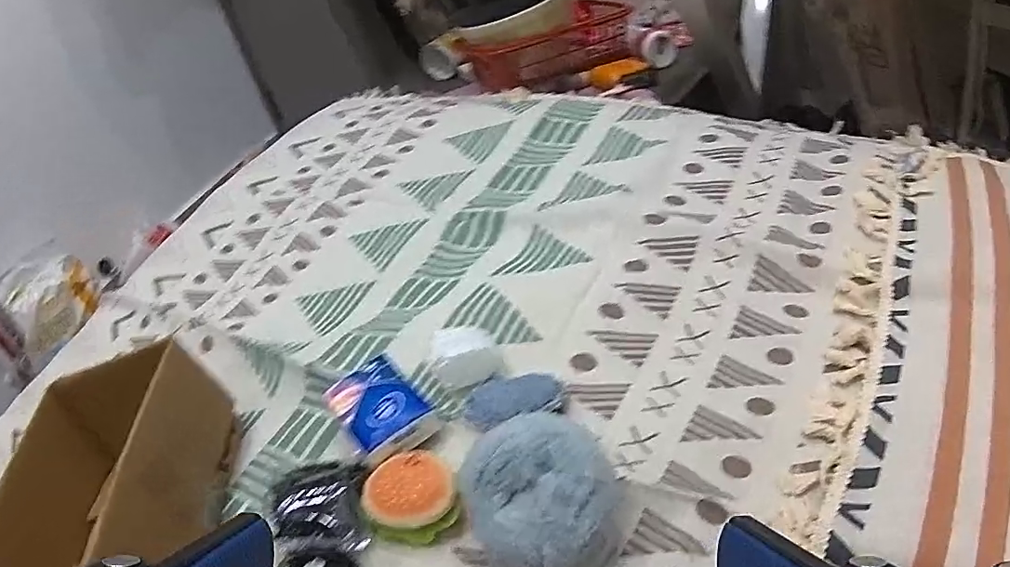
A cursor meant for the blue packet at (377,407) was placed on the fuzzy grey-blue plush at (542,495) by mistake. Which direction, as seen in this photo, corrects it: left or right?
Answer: left
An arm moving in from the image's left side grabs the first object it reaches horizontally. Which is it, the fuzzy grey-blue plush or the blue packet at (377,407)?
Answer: the blue packet
